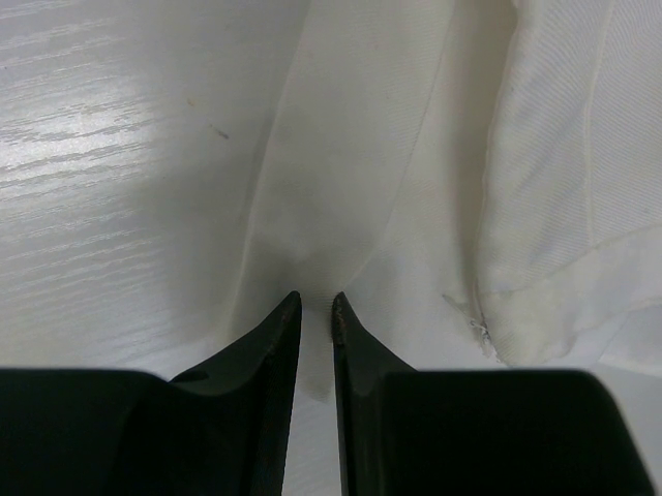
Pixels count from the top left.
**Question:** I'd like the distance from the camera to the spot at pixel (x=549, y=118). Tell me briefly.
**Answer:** Roughly 152 mm from the viewpoint.

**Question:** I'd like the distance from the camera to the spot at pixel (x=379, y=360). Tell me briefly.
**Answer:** Roughly 85 mm from the viewpoint.

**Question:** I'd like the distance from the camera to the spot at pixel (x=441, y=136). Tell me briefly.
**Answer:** Roughly 145 mm from the viewpoint.

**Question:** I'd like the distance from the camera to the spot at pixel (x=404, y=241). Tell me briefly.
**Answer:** Roughly 153 mm from the viewpoint.

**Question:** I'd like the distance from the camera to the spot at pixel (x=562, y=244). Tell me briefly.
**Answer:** Roughly 176 mm from the viewpoint.

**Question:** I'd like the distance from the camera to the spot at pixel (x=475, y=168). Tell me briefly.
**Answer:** Roughly 154 mm from the viewpoint.

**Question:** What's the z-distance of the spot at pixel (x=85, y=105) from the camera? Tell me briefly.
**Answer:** Around 109 mm.

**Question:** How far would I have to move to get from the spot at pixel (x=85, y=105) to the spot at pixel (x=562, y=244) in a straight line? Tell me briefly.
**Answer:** My estimate is 184 mm.

